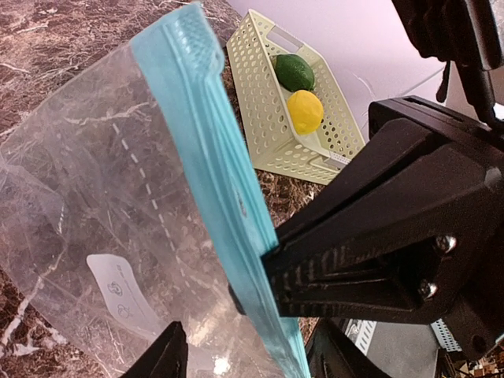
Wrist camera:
Query: left/right distance from the fingertips to the blue strip
Report lengths in centimeters.
Result: left: 1.4 centimeters
Query: Find the distance between the blue strip and the camera. Report lengths in centimeters.
Result: 4.4 centimeters
Query: Which way, up or down in the wrist camera picture, should the jaws move so they point straight at the blue strip?
Result: up
